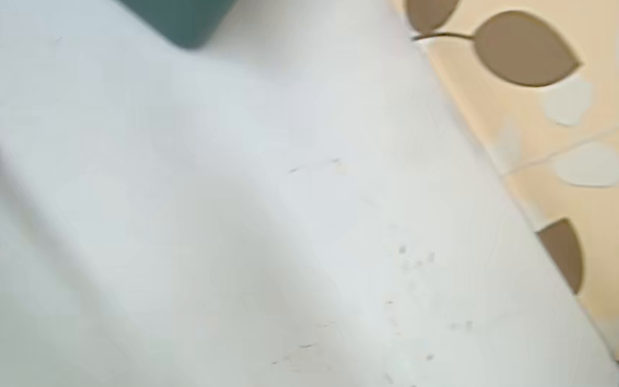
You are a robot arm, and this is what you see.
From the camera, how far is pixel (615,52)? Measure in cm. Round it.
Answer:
51cm
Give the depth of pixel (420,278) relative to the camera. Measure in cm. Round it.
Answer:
44cm
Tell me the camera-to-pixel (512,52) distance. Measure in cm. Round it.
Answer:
56cm
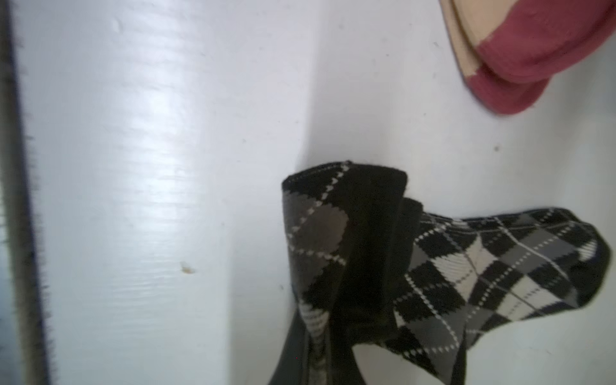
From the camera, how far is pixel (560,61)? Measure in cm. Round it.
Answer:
10cm
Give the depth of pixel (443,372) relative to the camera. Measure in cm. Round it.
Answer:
12cm
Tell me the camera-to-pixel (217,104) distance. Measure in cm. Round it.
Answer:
9cm
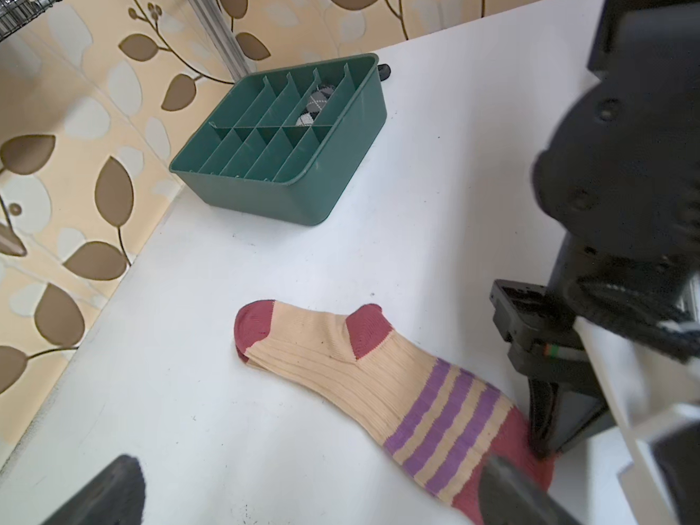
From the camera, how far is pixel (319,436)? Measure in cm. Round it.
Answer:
32cm
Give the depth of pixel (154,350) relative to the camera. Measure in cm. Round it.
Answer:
46cm
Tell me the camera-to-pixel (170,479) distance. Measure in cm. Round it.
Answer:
34cm
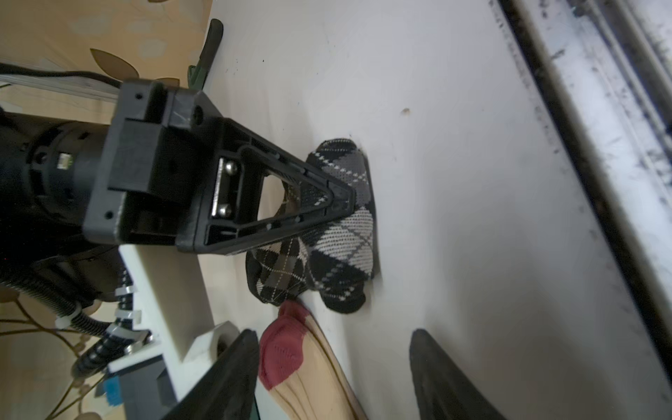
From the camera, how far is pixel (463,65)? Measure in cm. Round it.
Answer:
10cm
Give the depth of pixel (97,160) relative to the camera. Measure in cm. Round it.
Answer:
11cm
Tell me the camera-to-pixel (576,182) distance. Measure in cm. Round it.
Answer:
8cm
